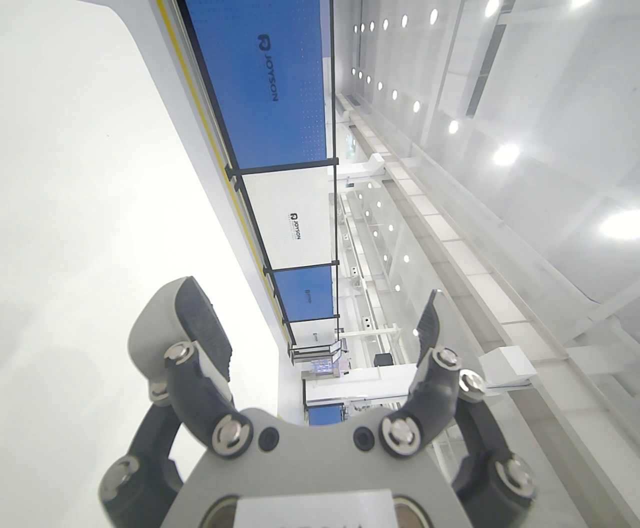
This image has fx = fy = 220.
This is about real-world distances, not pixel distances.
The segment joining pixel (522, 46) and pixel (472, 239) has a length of 2.4 m.
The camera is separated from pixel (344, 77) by 6.6 m.
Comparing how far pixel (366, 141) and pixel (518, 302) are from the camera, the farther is pixel (366, 141).
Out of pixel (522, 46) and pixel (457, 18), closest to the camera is pixel (522, 46).
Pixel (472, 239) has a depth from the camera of 3.7 m.
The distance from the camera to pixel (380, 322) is 4.6 m.
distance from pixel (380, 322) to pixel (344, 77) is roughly 7.1 m
